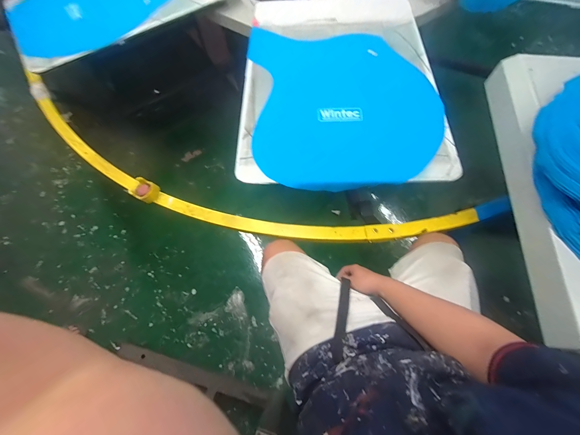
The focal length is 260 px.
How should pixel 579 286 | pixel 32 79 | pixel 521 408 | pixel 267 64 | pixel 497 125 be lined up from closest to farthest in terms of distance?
pixel 521 408 < pixel 579 286 < pixel 497 125 < pixel 267 64 < pixel 32 79

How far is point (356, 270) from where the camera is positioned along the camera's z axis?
2.171ft

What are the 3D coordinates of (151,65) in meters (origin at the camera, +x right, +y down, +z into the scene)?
(-1.047, -1.146, 1.927)

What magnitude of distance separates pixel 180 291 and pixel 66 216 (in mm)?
997

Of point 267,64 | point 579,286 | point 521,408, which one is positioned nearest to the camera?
point 521,408

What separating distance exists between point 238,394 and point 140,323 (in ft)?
2.073

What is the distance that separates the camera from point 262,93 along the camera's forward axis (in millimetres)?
819

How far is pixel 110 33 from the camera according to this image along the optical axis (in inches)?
44.34

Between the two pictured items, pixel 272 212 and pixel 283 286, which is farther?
pixel 272 212

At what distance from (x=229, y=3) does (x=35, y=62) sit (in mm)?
822

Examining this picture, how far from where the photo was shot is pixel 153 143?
1744 mm

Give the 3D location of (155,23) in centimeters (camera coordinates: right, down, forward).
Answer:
(-53.9, -77.7, 102.2)

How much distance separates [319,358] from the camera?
497mm

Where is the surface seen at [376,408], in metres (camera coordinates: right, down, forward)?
(0.084, 0.186, 0.248)

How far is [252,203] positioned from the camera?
1.577 m

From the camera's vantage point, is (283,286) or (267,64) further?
(267,64)

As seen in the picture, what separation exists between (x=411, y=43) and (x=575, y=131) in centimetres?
63.7

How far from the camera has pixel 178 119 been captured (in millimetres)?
1821

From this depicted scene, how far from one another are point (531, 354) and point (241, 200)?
1.407 metres

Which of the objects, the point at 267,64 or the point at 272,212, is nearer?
the point at 267,64

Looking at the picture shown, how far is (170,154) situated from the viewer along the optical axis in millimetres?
1781

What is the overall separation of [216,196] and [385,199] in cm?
104.8

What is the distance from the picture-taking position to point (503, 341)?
38.6 cm
